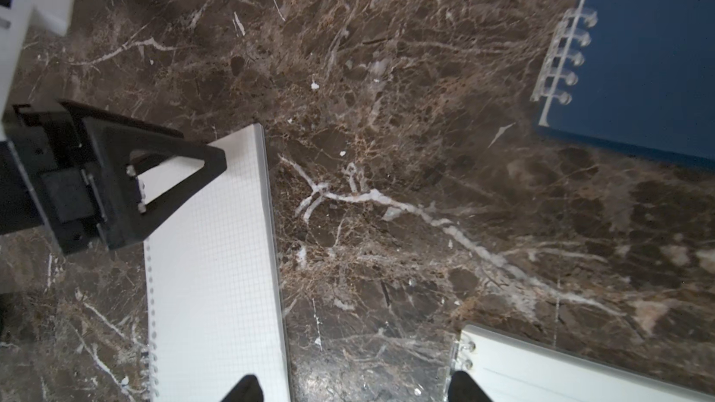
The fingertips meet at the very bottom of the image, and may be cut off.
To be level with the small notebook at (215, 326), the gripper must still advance 12 cm.
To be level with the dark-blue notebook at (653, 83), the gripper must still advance 9 cm.
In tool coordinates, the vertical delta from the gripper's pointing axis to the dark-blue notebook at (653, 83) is 8 cm up.
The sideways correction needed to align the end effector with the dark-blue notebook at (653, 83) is 14 cm to the right.
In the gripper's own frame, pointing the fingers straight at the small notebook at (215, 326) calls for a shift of 12 cm to the left and 10 cm down.
